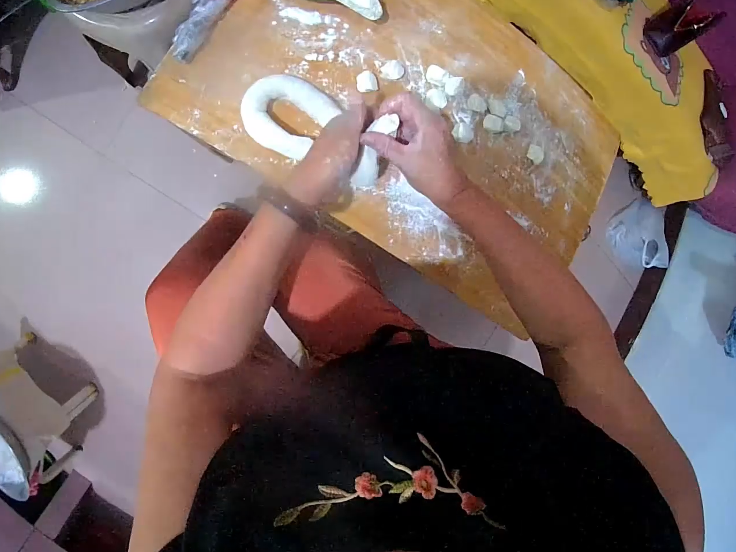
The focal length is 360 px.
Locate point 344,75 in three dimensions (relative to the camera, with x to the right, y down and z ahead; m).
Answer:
(-0.026, -0.268, 0.423)

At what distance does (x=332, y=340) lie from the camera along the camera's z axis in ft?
1.407

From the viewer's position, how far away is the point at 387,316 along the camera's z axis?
46.5 cm

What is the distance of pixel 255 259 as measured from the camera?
0.316 m

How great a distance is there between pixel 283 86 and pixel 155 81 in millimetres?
187

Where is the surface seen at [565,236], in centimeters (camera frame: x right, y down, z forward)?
(32.9, -6.5, 52.6)

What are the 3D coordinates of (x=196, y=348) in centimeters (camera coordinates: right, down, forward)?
(-15.3, 6.6, 28.9)

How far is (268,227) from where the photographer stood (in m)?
0.319

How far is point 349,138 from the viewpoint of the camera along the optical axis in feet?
1.064

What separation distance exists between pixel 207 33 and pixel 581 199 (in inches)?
24.95

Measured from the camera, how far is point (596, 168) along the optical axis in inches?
20.75

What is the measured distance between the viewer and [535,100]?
479 mm

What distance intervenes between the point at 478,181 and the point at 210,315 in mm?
389

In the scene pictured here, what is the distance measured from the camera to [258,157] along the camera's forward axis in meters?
0.422

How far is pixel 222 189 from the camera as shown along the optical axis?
827mm

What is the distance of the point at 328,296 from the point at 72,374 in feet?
3.092
